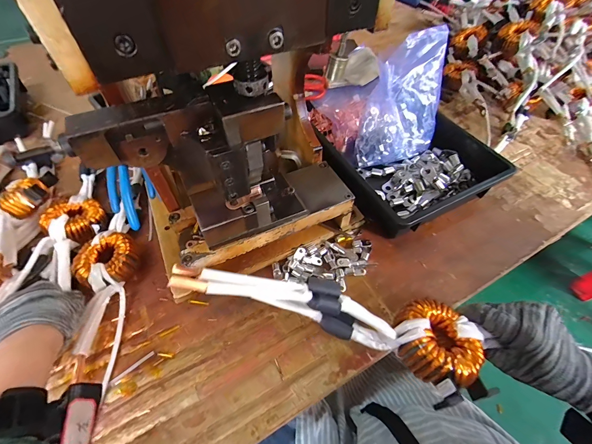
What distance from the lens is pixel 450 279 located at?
0.420 meters

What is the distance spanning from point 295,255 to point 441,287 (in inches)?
8.49

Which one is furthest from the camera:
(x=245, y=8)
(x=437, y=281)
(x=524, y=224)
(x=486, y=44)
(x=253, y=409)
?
(x=486, y=44)

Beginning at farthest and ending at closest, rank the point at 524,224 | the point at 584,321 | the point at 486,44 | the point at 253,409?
the point at 584,321, the point at 486,44, the point at 524,224, the point at 253,409

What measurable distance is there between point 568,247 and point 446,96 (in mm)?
1081

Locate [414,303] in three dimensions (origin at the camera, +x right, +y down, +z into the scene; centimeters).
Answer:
(12.0, 8.2, 29.1)

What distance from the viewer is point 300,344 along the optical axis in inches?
14.43

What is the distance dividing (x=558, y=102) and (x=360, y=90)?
38.4cm

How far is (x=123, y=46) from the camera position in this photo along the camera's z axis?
174mm

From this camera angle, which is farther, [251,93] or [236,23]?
[251,93]

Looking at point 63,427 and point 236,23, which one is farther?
point 63,427

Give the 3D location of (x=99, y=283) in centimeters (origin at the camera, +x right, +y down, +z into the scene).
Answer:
(-25.4, 7.9, 37.1)

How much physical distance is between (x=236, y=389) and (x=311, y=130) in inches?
14.41

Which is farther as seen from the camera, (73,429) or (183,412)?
(183,412)

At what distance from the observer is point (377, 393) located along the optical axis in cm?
50.9

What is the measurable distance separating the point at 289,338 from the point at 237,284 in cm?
17.7

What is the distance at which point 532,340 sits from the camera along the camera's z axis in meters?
0.265

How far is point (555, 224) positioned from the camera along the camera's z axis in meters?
0.474

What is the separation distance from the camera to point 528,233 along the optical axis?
1.537 ft

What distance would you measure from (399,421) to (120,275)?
16.43 inches

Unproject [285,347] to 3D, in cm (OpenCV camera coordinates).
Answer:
(-1.4, 15.9, 36.3)

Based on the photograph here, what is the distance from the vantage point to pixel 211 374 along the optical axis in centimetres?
34.2

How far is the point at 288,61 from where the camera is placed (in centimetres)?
40.1
